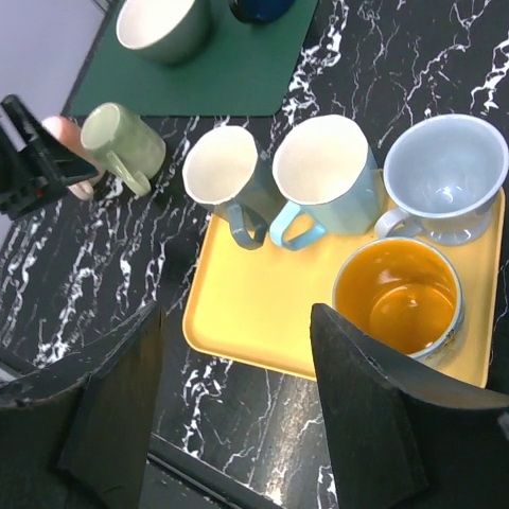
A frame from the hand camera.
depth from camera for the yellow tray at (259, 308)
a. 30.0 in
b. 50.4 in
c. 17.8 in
c. 17.8 in

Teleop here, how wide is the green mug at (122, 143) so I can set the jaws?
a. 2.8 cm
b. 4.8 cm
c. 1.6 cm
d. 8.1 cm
d. 8.1 cm

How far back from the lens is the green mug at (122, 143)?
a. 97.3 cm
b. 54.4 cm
b. 54.4 cm

